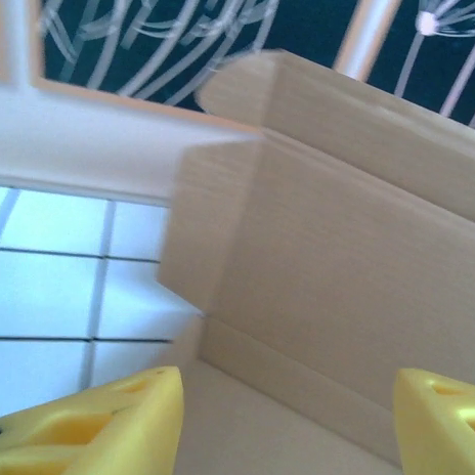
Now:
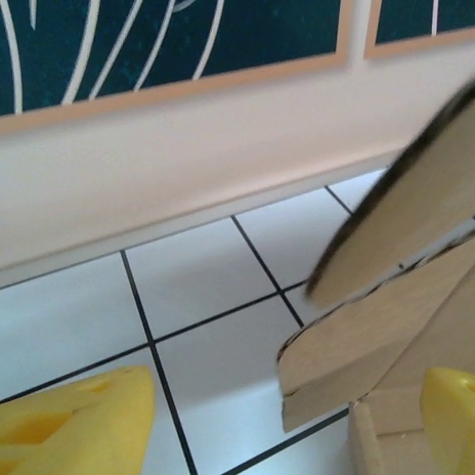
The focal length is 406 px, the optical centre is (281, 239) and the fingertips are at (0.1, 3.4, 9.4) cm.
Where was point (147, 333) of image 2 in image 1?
[104, 250]
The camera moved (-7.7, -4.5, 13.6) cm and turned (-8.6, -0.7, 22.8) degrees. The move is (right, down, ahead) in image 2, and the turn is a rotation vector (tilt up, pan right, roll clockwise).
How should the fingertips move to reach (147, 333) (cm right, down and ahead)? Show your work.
In image 1: (104, 250)
Lens distortion: small
With the camera's turn undone = (104, 250) rotated by (8.6, 0.7, -22.8) degrees = (117, 257)
Parallax in y = 257 − 333 = -76 px
Pixels from centre = 257 − 239 = 18 px
Depth = (focal length × move down − pixels from centre × move ahead) ÷ parallax = (406 × (-4.5) − 18 × 13.6) ÷ (-76) = (-1827 − 244.8) ÷ (-76) = -2071.8 ÷ (-76) = 27.3 cm
Right of the camera = (x − centre x) × depth ÷ focal length = (147 − 281) × 27.3 ÷ 406 = -9.0 cm
Down from the camera = (y − centre y) × depth ÷ focal length = (333 − 239) × 27.3 ÷ 406 = 6.3 cm
Offset = (right, down, depth) − fingertips = (-9.0, 6.3, 27.3) − (0.1, 3.4, 9.4) = (-9.1, 2.9, 17.9) cm
Would the fingertips close on that exact spot? no
